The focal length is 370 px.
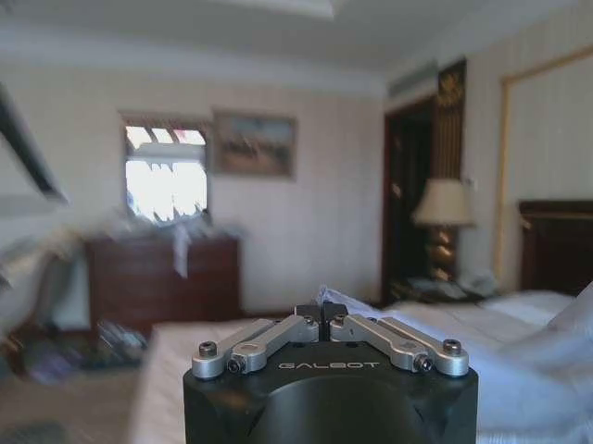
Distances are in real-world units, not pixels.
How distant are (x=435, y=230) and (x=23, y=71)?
11.436 feet

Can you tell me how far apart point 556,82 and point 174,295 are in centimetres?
295.0

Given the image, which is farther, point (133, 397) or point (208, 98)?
point (208, 98)

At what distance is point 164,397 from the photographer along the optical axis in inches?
40.62

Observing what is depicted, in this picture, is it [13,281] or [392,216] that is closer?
[13,281]

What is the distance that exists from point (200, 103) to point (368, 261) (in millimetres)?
2338

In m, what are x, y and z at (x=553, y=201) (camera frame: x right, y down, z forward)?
(1.433, -0.144, 2.030)

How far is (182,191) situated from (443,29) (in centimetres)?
254.8

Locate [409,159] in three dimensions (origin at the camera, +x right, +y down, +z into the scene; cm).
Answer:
(117.2, -71.1, 385.0)

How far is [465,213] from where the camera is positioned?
2.518 meters

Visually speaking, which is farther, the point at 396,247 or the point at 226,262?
the point at 396,247

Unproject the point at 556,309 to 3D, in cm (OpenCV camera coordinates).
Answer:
(124.2, 39.8, 173.9)

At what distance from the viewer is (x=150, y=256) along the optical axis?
2840mm

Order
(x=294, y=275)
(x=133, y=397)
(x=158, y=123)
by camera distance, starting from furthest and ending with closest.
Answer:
1. (x=294, y=275)
2. (x=158, y=123)
3. (x=133, y=397)

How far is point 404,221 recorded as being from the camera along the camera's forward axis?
388.0 cm

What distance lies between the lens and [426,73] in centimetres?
319.9

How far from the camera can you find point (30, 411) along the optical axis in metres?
2.025

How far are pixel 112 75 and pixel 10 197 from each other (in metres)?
1.304

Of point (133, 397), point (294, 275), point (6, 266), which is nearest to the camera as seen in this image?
point (133, 397)

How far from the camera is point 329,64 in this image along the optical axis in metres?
3.584

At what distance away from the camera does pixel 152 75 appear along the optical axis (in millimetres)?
3201

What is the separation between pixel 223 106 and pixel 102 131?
3.518 feet

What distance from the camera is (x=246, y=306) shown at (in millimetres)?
3602
